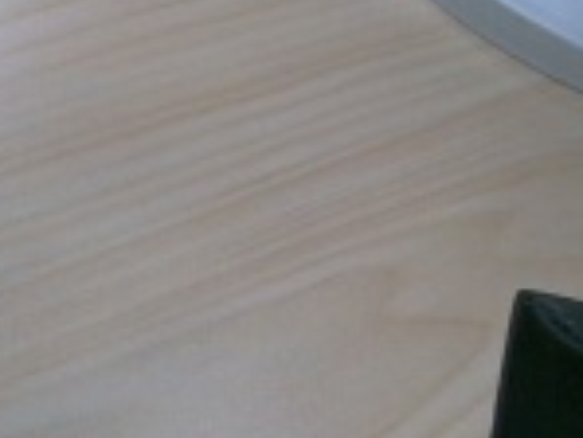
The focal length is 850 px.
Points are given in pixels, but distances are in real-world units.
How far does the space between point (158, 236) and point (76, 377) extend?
4.1 centimetres

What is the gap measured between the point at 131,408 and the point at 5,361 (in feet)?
0.086

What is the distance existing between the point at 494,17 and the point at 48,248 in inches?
5.99

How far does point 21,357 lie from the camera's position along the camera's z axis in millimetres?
159

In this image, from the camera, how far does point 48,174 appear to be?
0.190 metres

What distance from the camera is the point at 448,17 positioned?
27.2cm

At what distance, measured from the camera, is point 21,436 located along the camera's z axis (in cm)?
15.0

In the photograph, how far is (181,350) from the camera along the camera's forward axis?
0.566 ft

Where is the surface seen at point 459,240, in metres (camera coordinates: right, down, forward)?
(0.038, 0.006, 0.216)

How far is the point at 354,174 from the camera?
0.219m

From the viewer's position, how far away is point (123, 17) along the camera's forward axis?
23.2cm

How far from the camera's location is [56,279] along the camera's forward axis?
0.173 m

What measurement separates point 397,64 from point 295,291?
8.8 centimetres

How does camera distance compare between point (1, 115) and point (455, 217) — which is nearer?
point (1, 115)

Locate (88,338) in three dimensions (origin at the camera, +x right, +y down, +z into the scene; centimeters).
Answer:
(-4.1, 2.4, 16.7)

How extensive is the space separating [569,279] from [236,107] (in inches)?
3.49

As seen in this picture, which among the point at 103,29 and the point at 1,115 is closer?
the point at 1,115

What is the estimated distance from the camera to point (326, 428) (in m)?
0.172

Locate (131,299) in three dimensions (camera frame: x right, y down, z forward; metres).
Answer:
(-0.034, 0.017, 0.176)
